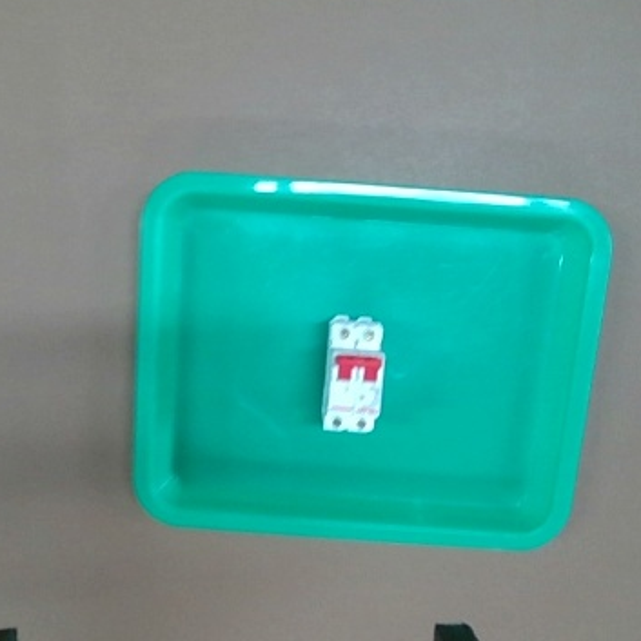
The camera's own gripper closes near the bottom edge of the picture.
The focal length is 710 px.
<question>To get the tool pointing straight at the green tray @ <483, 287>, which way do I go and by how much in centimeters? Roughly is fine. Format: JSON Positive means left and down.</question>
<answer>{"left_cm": -17, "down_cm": -9}</answer>
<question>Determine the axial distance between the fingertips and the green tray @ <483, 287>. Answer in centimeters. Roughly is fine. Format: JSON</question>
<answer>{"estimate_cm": 37}</answer>
